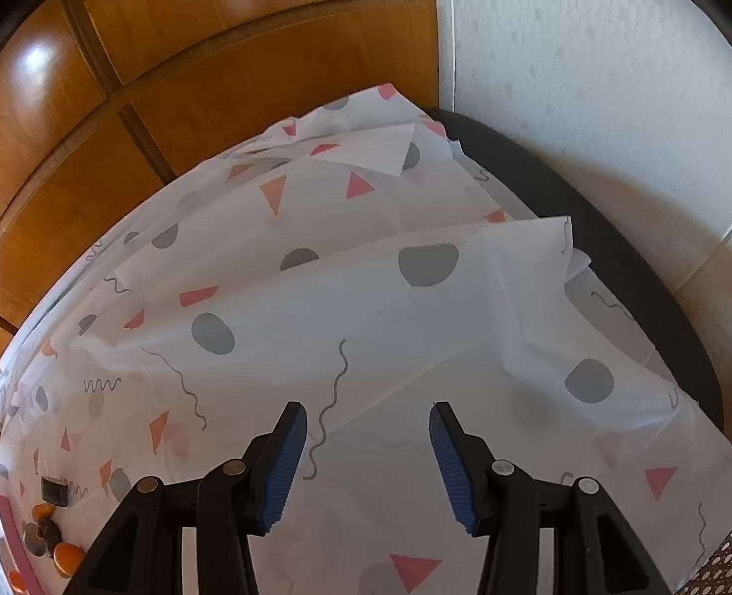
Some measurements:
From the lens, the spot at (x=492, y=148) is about 29.2 cm away.
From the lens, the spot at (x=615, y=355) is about 15.3 cm away.
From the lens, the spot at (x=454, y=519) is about 12.8 cm away.
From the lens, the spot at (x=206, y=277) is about 23.0 cm away.
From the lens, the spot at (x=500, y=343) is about 15.6 cm away.
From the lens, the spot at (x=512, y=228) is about 14.7 cm away.
